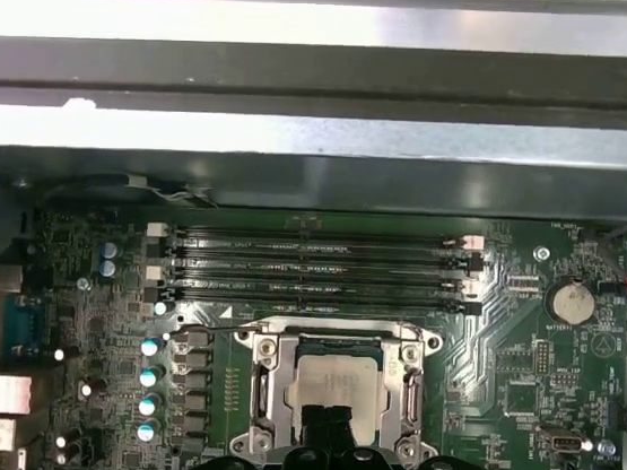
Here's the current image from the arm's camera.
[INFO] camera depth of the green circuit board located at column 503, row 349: 9 in
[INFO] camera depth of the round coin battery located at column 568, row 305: 9 in
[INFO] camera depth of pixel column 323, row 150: 3 in
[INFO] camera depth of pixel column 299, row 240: 9 in
